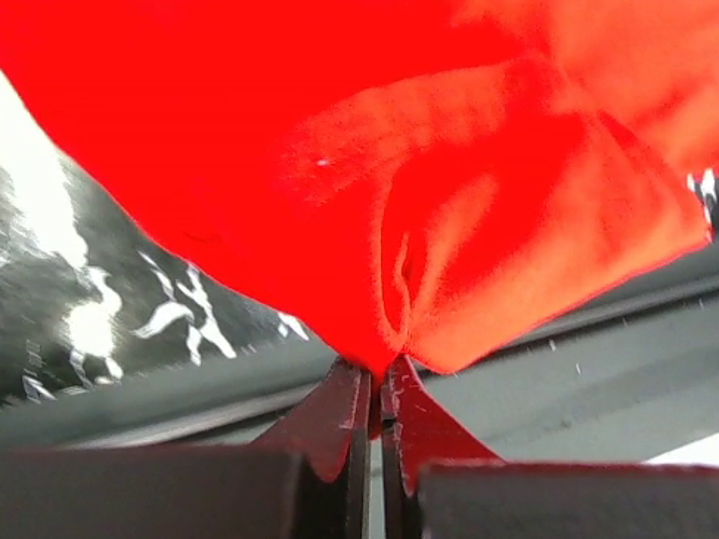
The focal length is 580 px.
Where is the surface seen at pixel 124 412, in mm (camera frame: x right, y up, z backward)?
(-104, -63, -258)

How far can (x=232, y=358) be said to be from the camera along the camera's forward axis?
264 mm

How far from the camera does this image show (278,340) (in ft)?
0.88

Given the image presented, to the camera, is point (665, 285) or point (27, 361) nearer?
point (27, 361)

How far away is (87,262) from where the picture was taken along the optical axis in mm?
229

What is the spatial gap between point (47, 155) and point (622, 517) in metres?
0.23

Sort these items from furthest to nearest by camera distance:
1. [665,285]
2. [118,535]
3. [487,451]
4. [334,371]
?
[665,285] → [334,371] → [487,451] → [118,535]

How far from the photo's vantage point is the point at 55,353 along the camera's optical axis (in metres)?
0.24

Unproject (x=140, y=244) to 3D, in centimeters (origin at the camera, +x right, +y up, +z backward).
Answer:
(-8.7, 1.0, -23.2)

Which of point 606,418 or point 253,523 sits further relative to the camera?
point 606,418

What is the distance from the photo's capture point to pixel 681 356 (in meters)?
0.36

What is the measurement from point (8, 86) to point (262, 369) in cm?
14.9

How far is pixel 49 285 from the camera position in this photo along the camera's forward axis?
22.8cm

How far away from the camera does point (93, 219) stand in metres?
0.22

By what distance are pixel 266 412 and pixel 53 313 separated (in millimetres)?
105

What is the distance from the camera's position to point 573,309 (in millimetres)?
319

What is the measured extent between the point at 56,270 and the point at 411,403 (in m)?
0.18

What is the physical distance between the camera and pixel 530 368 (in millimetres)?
322

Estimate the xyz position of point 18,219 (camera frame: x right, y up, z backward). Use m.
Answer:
(-0.125, 0.018, -0.216)

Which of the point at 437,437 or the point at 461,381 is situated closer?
the point at 437,437

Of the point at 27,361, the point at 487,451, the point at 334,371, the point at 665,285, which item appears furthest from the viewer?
the point at 665,285

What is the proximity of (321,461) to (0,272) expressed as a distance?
19.8cm

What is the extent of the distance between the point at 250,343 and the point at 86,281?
0.238 feet
